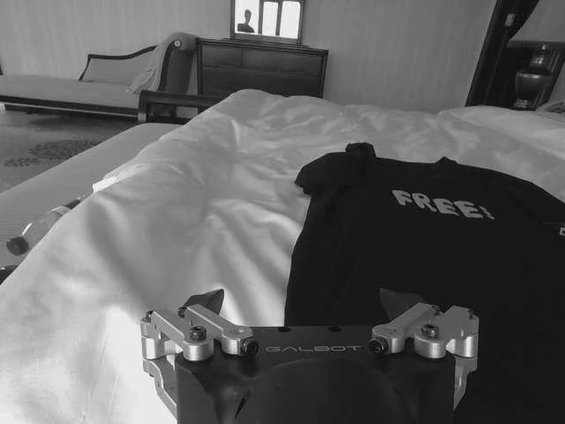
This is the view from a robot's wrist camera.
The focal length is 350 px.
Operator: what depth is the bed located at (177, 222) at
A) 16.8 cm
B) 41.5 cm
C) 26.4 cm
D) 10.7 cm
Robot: B
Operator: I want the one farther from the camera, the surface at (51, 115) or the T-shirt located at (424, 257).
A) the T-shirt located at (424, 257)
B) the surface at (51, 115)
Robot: B
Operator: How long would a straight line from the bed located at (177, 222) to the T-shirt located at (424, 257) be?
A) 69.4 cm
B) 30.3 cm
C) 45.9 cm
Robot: B
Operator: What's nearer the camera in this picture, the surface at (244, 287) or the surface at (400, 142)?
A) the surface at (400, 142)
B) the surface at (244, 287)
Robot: B
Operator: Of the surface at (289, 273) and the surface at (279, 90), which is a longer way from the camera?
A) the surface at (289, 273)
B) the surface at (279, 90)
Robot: B
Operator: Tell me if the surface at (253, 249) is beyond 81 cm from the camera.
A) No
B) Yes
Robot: A
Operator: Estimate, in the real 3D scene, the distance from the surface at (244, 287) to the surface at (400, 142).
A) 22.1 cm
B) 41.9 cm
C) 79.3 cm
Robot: C
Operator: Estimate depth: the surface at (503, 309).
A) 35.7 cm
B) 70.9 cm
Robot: A
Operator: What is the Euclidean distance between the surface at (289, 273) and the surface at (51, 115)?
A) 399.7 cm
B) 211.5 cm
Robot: A
